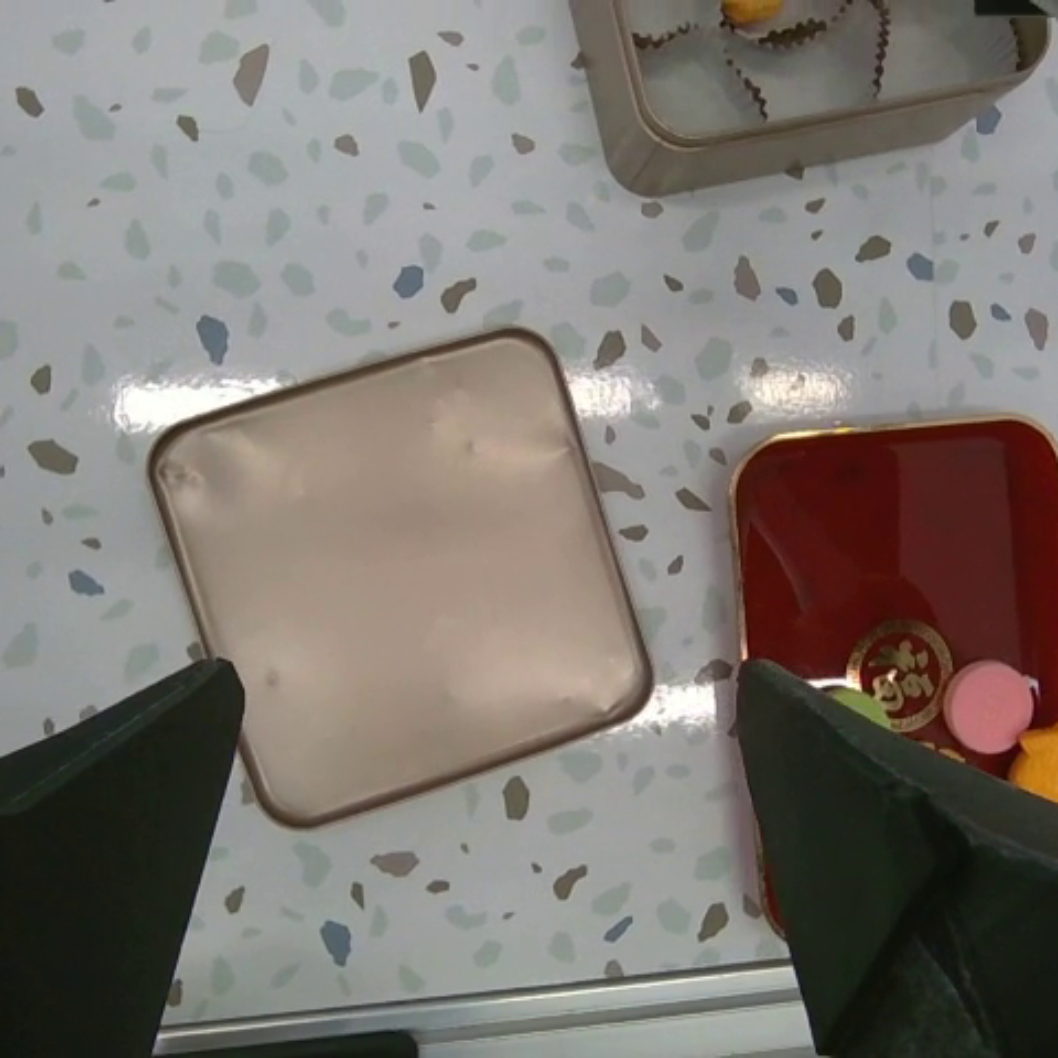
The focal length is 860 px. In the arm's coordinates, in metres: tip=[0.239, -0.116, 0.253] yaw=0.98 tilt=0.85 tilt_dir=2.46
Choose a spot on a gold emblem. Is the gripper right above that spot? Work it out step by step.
Gold emblem: pixel (902, 666)
Going straight down, the gripper lands at: (449, 591)
Error right in the image: about 0.218 m
Error up in the image: about -0.036 m
Image right, in the arm's axes = (cos(yaw), sin(yaw)) = (cos(0.98), sin(0.98)) = (0.557, 0.830)
Image up, in the arm's axes = (-sin(yaw), cos(yaw)) = (-0.830, 0.557)
Move = error right * image right + error up * image up = 0.218 * (0.557, 0.830) + (-0.036) * (-0.830, 0.557) = (0.151, 0.161) m
Goal = tip + move = (0.239, -0.116) + (0.151, 0.161) = (0.390, 0.045) m
Distance to move = sqrt(0.151^2 + 0.161^2) = 0.221 m
Lined up (within 0.02 m)? 0.221 >= 0.02, so no
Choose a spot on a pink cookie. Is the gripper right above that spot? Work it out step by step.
Pink cookie: pixel (990, 704)
Going straight down, the gripper lands at: (449, 591)
Error right in the image: about 0.260 m
Error up in the image: about -0.054 m
Image right, in the arm's axes = (cos(yaw), sin(yaw)) = (cos(0.98), sin(0.98)) = (0.557, 0.830)
Image up, in the arm's axes = (-sin(yaw), cos(yaw)) = (-0.830, 0.557)
Move = error right * image right + error up * image up = 0.260 * (0.557, 0.830) + (-0.054) * (-0.830, 0.557) = (0.190, 0.186) m
Goal = tip + move = (0.239, -0.116) + (0.190, 0.186) = (0.429, 0.070) m
Distance to move = sqrt(0.190^2 + 0.186^2) = 0.266 m
Lined up (within 0.02 m)? 0.266 >= 0.02, so no
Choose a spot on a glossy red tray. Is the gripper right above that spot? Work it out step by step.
Glossy red tray: pixel (902, 549)
Going straight down, the gripper lands at: (449, 591)
Error right in the image: about 0.217 m
Error up in the image: about 0.021 m
Image right, in the arm's axes = (cos(yaw), sin(yaw)) = (cos(0.98), sin(0.98)) = (0.557, 0.830)
Image up, in the arm's axes = (-sin(yaw), cos(yaw)) = (-0.830, 0.557)
Move = error right * image right + error up * image up = 0.217 * (0.557, 0.830) + 0.021 * (-0.830, 0.557) = (0.103, 0.192) m
Goal = tip + move = (0.239, -0.116) + (0.103, 0.192) = (0.342, 0.076) m
Distance to move = sqrt(0.103^2 + 0.192^2) = 0.218 m
Lined up (within 0.02 m)? 0.218 >= 0.02, so no
